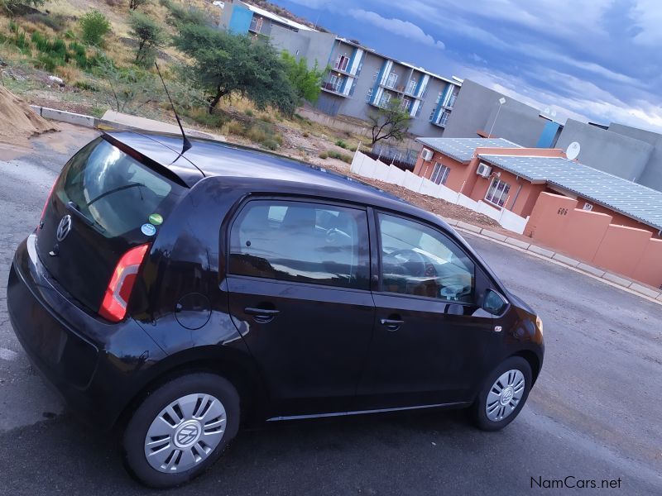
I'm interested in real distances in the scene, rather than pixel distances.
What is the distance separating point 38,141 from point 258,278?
9.77m

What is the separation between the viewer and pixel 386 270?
3.75 meters

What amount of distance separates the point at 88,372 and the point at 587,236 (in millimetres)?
20810

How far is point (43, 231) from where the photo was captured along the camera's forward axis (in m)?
3.49

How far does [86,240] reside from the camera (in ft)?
10.1

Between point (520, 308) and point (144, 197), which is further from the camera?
point (520, 308)

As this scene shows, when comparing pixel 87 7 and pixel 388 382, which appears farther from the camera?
pixel 87 7

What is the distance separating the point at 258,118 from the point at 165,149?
1692 inches

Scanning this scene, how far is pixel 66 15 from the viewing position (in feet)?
160

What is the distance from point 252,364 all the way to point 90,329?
86cm

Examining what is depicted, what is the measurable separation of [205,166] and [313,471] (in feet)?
6.63

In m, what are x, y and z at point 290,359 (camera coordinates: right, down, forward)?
(-0.24, 0.65, 3.36)

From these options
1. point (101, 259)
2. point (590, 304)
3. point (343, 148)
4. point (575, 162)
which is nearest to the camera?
point (101, 259)

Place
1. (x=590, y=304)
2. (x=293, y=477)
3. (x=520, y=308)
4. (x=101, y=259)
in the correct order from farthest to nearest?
1. (x=590, y=304)
2. (x=520, y=308)
3. (x=293, y=477)
4. (x=101, y=259)

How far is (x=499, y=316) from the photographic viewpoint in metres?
4.43

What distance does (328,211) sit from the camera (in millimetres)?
3549

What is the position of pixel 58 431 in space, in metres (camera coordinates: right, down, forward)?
(-1.60, 1.08, 3.39)

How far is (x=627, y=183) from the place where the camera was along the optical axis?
37.4m

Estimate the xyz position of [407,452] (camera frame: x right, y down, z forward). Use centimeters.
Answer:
(56, 150, 421)

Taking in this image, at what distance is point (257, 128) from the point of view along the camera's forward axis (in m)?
35.3

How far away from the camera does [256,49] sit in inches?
1489

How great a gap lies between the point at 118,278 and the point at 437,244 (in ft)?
7.37

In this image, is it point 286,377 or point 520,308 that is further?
point 520,308
